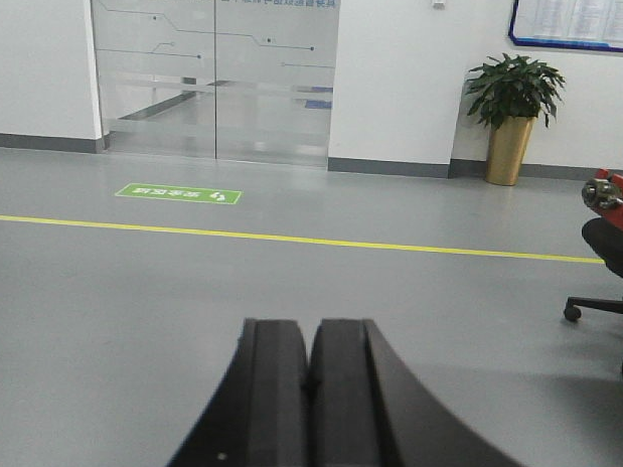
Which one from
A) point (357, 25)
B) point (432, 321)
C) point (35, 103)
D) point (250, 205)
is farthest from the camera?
point (35, 103)

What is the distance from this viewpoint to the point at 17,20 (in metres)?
3.64

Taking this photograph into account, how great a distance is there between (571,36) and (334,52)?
1.77 meters

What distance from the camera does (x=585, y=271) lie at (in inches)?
95.80

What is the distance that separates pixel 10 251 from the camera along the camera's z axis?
7.438 ft

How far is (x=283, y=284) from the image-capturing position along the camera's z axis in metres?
2.13

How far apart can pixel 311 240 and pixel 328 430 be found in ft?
8.22

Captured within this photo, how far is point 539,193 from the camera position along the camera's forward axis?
362.5 cm

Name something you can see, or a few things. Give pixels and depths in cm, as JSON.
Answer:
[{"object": "office chair", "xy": [608, 240], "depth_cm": 175.1}]

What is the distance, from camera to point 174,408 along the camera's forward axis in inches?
55.64

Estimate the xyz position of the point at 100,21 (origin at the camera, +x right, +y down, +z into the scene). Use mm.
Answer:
(-1567, -1575, 3682)

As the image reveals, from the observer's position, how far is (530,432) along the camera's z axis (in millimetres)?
1415

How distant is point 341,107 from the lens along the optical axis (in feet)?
12.34

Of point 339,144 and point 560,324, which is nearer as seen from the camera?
point 560,324

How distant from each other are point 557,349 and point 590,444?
46.1 cm

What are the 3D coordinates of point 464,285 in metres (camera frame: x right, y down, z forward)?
(0.675, 0.229, 2.216)

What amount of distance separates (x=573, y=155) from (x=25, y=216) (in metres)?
3.89

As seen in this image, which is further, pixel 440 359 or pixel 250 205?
pixel 250 205
